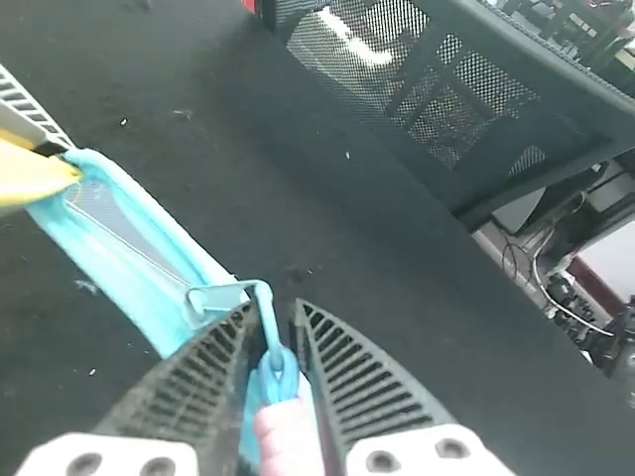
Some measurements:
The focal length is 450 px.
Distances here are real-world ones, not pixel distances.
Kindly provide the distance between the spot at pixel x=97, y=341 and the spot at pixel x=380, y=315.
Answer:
0.227m
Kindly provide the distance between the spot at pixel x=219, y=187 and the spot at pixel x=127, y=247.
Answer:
0.257m
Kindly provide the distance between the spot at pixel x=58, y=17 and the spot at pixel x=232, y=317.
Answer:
0.489m
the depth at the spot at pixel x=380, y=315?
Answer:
0.400m
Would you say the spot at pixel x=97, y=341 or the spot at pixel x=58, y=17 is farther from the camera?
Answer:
the spot at pixel x=58, y=17
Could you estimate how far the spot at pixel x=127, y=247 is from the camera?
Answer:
0.167m
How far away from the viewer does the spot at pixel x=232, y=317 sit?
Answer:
0.125m
